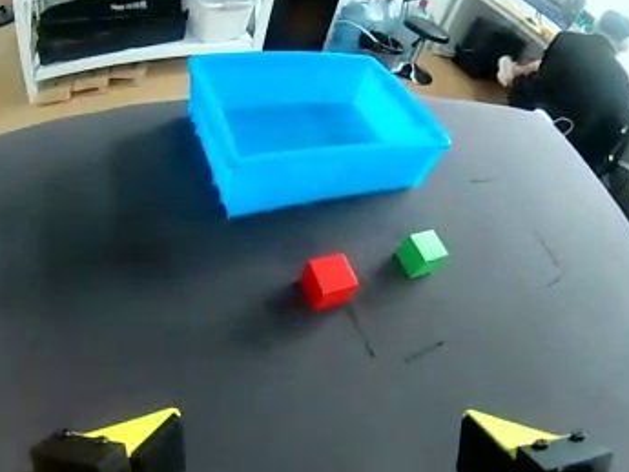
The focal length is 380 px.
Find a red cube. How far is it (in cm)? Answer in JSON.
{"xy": [329, 281], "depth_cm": 27.9}
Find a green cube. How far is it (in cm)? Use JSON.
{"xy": [422, 254], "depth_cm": 31.9}
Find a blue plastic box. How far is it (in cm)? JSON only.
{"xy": [296, 126], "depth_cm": 40.0}
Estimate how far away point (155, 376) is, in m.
0.23
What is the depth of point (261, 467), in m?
0.22
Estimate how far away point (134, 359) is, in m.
0.24
